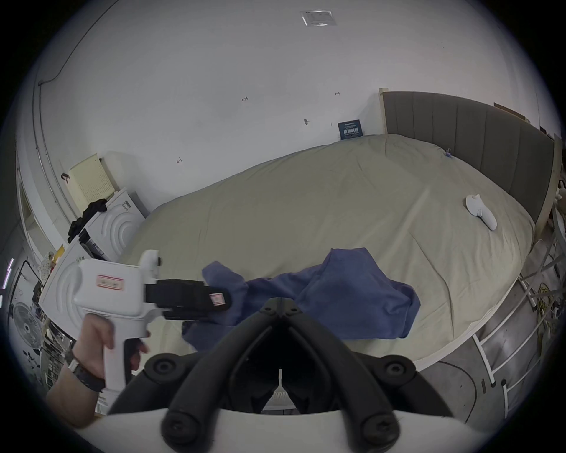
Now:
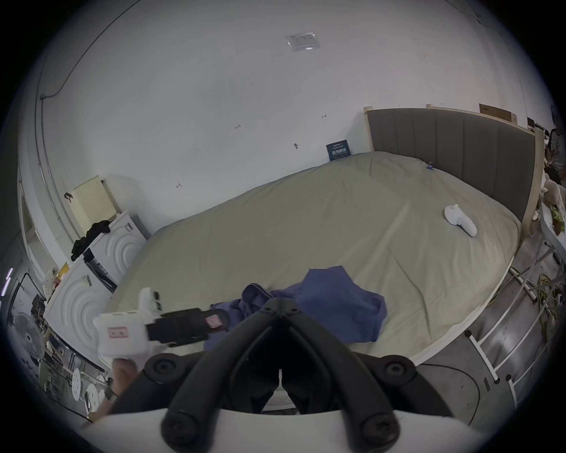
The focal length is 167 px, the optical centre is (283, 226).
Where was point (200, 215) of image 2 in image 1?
[201, 191]
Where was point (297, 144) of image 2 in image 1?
[307, 120]
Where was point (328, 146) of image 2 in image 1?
[340, 124]
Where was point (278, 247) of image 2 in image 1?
[288, 225]
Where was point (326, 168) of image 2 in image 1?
[338, 147]
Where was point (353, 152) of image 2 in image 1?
[365, 133]
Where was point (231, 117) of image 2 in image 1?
[238, 89]
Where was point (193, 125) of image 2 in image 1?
[197, 98]
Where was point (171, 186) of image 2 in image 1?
[172, 161]
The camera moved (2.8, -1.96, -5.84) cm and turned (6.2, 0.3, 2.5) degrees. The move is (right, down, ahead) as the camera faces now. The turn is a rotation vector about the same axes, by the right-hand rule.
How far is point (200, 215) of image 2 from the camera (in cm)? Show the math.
In image 1: (201, 191)
Lens distortion: too large to triangulate
Depth by eye ~ 114.0 cm
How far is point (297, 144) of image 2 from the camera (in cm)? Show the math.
In image 1: (307, 120)
Lens distortion: too large to triangulate
Depth by eye ~ 111.9 cm
